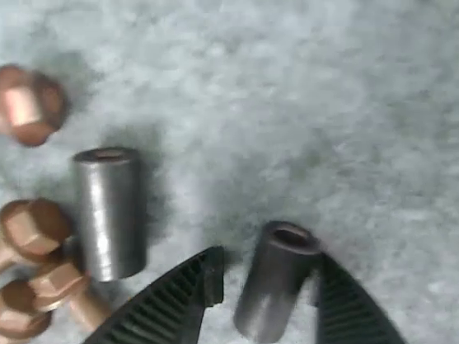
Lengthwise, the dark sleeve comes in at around 3.8 centimetres.
